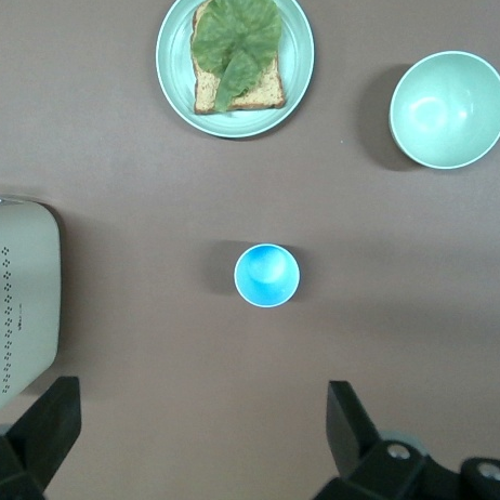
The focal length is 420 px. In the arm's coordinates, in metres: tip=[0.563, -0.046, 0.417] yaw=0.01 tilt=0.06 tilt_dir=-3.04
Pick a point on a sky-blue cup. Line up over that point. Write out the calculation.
Sky-blue cup: at (266, 270)
Where the gripper would land: (240, 265)
Gap right in the picture ≈ 0.035 m
Gap up in the picture ≈ -0.011 m
Picture right, in the arm's axes = (cos(yaw), sin(yaw)) = (cos(0.01), sin(0.01)) = (1.000, 0.010)
Picture up, in the arm's axes = (-sin(yaw), cos(yaw)) = (-0.010, 1.000)
Move = gap right × picture right + gap up × picture up = 0.035 × (1.000, 0.010) + (-0.011) × (-0.010, 1.000) = (0.035, -0.011) m
Target = tip + move = (0.563, -0.046) + (0.035, -0.011) = (0.598, -0.057) m
Distance to move = √(0.035² + (-0.011)²) = 0.037 m
Lined up before the move (within 0.02 m)? 0.037 ≥ 0.02, so no
